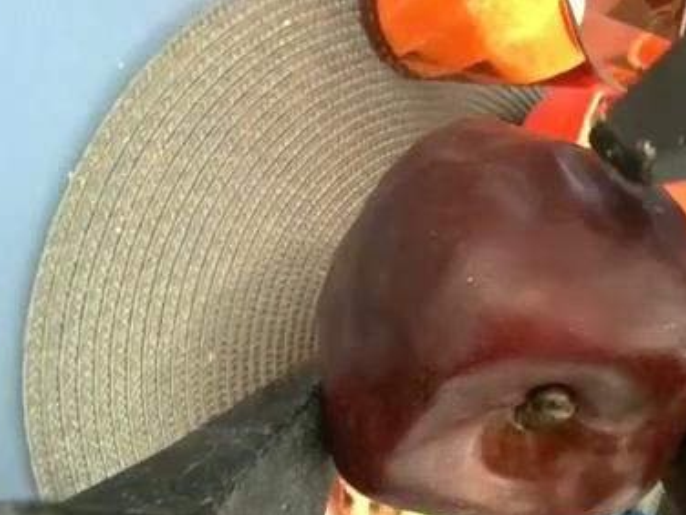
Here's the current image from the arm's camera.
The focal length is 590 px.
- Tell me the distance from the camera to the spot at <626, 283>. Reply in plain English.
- The spot at <626, 283> lies at roughly 6.9 cm from the camera.
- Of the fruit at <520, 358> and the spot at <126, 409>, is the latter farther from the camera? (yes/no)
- yes
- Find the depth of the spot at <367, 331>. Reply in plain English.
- Relative to the camera, the spot at <367, 331> sits at a depth of 8.2 cm.
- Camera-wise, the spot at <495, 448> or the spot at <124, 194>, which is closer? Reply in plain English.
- Between the spot at <495, 448> and the spot at <124, 194>, the one closer to the camera is the spot at <495, 448>.
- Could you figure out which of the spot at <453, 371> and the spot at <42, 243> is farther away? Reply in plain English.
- Of the spot at <453, 371> and the spot at <42, 243>, the camera is farther from the spot at <42, 243>.
